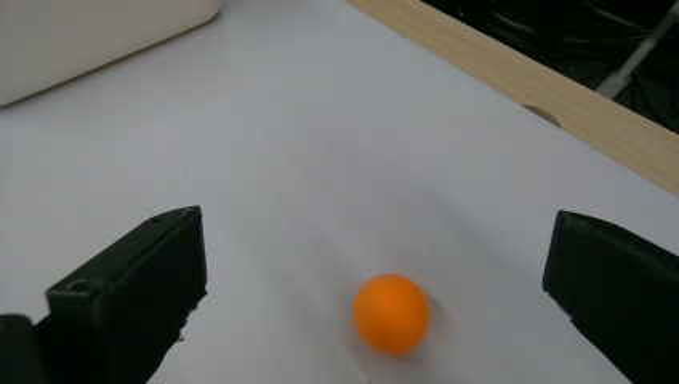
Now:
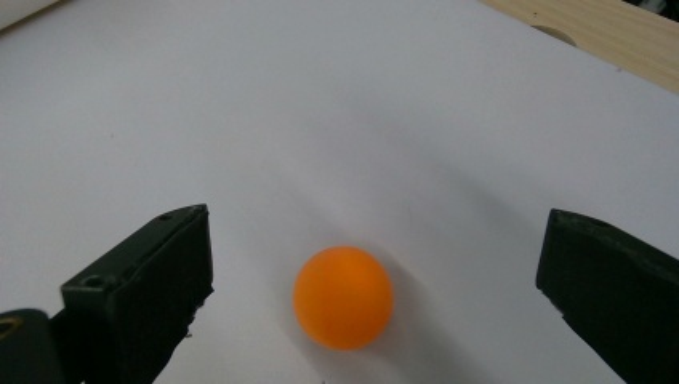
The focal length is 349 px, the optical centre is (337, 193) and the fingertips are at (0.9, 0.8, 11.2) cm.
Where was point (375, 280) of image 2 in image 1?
[416, 300]
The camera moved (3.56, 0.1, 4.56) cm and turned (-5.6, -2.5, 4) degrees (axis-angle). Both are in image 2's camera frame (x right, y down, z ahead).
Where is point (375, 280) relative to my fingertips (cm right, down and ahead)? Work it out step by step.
Match in image 1: (416, 300)
Lens distortion: small
Corrected for the turn = (416, 300) rotated by (5.6, 2.5, -4) degrees = (436, 258)
Parallax in x = 436 − 375 = 61 px
Pixels from centre = 436 − 337 = 99 px
Depth = (focal length × move right − pixels from centre × move ahead) ÷ parallax = (349 × 3.56 − 99 × 4.56) ÷ 61 = (1242.44 − 451.44) ÷ 61 = 791 ÷ 61 = 13.0 cm
Right of the camera = (x − centre x) × depth ÷ focal length = (375 − 337) × 13.0 ÷ 349 = 1.4 cm
Down from the camera = (y − centre y) × depth ÷ focal length = (280 − 193) × 13.0 ÷ 349 = 3.2 cm
From the fingertips = (right, down, depth) − fingertips = (1.4, 3.2, 13.0) − (0.9, 0.8, 11.2) = (0.5, 2.4, 1.8) cm
Would the fingertips close on that exact spot? no
